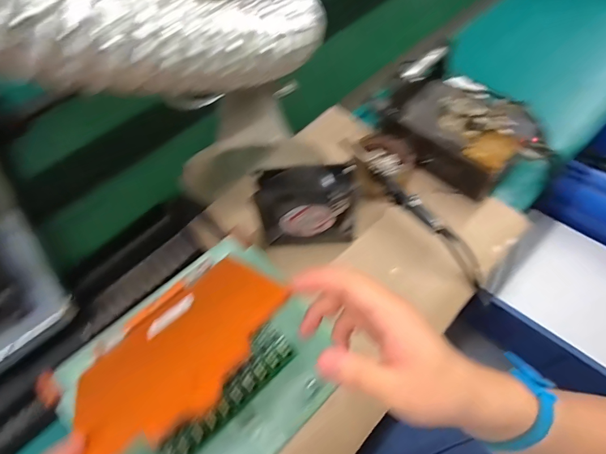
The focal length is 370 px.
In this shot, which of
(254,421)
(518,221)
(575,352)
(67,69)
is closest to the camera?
(67,69)

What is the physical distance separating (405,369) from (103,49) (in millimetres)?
295

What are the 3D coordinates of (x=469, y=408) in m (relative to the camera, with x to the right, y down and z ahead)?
(0.118, 0.128, 0.264)

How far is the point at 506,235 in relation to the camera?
0.507m

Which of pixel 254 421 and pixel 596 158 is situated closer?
pixel 254 421

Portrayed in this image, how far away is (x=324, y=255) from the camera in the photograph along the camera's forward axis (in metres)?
0.494

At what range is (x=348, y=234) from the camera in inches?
19.07

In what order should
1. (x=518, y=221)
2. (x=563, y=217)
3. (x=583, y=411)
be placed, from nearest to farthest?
(x=583, y=411) → (x=518, y=221) → (x=563, y=217)

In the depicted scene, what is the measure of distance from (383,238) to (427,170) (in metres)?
0.129

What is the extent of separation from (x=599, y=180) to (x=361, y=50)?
730 mm

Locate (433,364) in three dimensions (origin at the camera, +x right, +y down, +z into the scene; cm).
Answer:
(9.2, 9.7, 26.5)

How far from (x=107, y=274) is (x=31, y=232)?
4.36 inches

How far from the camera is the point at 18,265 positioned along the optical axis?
0.450 metres

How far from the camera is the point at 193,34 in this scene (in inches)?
11.79

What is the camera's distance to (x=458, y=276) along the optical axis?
18.12 inches

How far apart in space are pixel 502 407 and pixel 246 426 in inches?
9.62

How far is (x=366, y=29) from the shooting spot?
2.565ft

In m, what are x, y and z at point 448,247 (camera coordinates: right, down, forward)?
(0.175, 0.025, 0.452)

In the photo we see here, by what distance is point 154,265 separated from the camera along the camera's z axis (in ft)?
1.670

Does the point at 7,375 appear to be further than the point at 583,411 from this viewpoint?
Yes

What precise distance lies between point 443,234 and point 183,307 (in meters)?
0.306

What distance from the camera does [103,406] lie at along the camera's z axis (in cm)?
29.1

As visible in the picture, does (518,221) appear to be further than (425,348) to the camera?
Yes
